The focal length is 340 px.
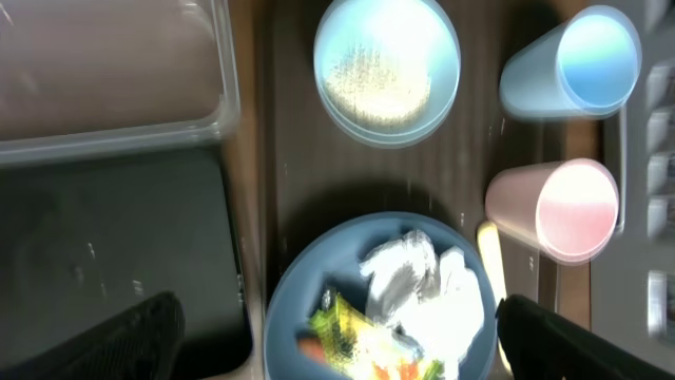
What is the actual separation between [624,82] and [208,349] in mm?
406

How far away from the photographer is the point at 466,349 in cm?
31.6

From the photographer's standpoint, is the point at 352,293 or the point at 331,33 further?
the point at 352,293

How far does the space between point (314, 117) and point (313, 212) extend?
3.33 inches

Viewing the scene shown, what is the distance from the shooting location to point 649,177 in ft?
1.034

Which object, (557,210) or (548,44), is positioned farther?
(557,210)

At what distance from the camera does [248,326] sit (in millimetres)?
305

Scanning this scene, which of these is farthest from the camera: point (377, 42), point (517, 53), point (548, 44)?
point (517, 53)

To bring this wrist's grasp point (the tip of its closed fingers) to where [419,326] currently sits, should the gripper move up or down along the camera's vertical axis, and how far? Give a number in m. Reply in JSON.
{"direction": "down", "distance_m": 0.085}

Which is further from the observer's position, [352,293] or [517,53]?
[517,53]

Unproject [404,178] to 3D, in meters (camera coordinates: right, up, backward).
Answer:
(0.061, 0.011, -0.325)

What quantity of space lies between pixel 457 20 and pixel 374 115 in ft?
0.419

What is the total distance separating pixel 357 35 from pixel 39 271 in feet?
1.063

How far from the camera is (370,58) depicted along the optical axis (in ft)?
0.988

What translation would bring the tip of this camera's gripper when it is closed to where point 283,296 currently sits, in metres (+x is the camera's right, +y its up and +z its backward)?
(-0.047, -0.054, -0.192)

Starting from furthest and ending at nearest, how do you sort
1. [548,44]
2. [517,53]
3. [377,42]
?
[517,53] → [377,42] → [548,44]

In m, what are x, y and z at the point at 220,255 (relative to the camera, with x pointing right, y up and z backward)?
(-0.103, -0.056, -0.295)

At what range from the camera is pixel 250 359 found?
306mm

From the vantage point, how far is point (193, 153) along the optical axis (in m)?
0.285

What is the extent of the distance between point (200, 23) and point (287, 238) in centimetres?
19.3

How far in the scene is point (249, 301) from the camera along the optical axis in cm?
30.3

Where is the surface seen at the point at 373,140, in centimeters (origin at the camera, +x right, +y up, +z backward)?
(3.0, 4.5, -31.2)

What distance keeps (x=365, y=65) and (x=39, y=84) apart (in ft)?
0.840

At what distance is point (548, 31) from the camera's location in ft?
1.120

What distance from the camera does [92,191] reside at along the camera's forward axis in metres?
0.273

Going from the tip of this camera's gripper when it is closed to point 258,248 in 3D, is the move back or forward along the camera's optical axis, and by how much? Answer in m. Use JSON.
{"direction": "forward", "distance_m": 0.207}

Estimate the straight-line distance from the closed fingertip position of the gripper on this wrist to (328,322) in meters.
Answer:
0.225
